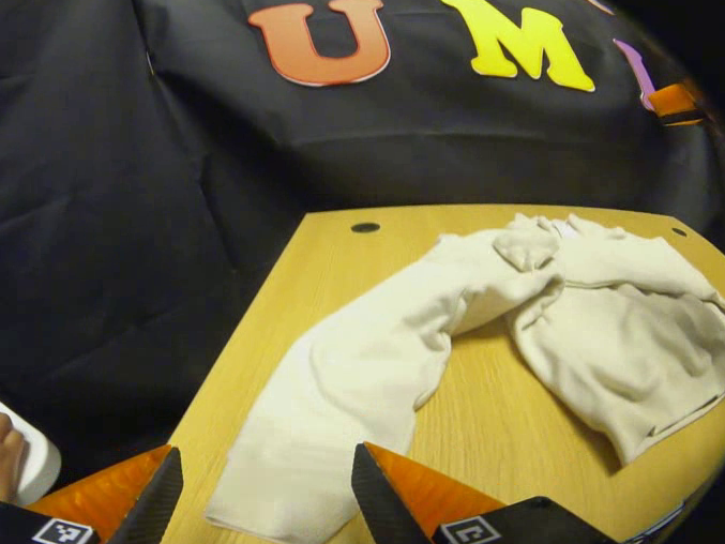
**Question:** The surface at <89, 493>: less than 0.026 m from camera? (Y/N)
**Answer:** N.

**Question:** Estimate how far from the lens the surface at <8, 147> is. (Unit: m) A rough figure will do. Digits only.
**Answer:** 0.33

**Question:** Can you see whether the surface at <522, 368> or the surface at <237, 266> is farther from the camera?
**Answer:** surface at <237, 266>

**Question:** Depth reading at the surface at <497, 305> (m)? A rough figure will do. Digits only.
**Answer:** 0.28

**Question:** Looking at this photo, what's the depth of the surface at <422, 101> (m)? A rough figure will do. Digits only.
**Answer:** 0.66

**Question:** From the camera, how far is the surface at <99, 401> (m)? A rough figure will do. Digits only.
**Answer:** 0.53

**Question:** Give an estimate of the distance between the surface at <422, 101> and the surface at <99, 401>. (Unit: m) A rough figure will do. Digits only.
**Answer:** 1.03

